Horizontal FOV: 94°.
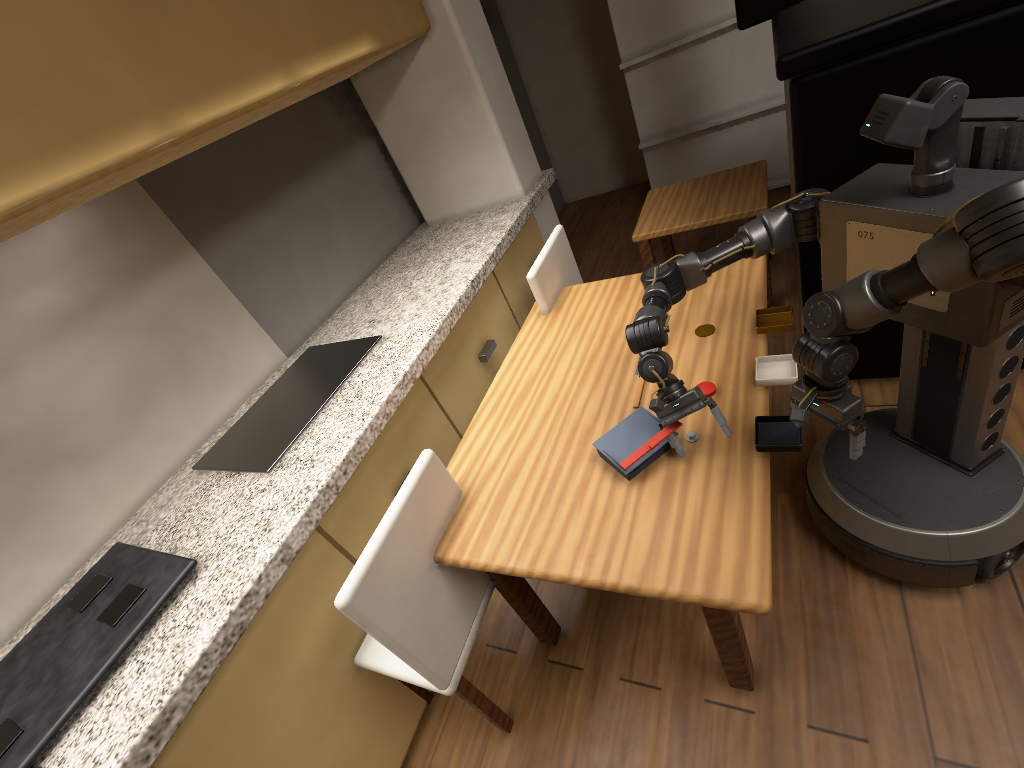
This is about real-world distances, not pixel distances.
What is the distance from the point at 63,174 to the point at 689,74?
3.543 metres

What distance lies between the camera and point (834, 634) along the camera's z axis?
4.675 ft

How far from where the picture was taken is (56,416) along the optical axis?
4.992 feet

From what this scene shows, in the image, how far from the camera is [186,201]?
6.215ft

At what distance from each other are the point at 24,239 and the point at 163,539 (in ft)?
3.342

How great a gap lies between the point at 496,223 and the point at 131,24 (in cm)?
156.9

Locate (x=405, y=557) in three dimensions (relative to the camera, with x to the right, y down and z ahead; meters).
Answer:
(-0.259, 0.422, 1.171)

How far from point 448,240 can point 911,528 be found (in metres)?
2.255

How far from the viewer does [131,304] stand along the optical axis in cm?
171.4

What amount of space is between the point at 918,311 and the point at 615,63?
4.081 m

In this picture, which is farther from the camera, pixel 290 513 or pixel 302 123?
pixel 302 123

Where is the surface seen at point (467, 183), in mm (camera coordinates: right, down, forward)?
(-249, -1121, 2695)

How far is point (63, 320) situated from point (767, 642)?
8.006 ft

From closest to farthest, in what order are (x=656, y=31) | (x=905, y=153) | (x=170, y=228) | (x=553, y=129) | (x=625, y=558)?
1. (x=625, y=558)
2. (x=905, y=153)
3. (x=170, y=228)
4. (x=656, y=31)
5. (x=553, y=129)

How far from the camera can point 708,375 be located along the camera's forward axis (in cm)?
134.6

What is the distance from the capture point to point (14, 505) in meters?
1.428

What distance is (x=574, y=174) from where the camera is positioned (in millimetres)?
4929

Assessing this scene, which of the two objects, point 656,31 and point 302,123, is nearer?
point 302,123

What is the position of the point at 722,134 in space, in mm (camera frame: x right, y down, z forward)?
(1513, -1794, 3465)

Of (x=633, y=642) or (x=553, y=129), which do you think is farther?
(x=553, y=129)

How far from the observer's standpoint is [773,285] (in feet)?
9.022

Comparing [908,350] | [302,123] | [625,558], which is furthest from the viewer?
[302,123]

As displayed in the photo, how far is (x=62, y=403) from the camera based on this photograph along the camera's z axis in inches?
60.48
